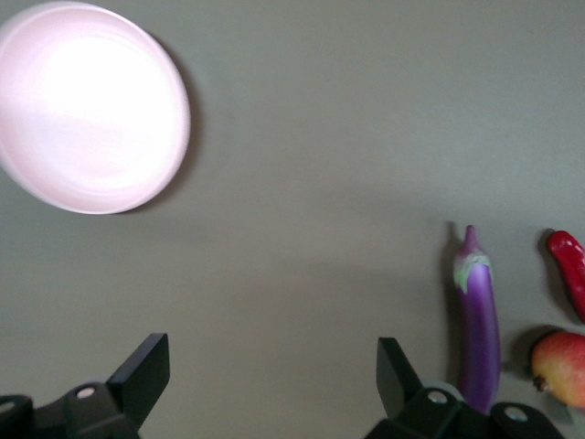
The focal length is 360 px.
the eggplant left-right relation to gripper: right
the pink plate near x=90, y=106 left-right relation to gripper: left
end effector approach distance the eggplant: 8 inches
TCP to the pink plate along tool axis: 8 inches
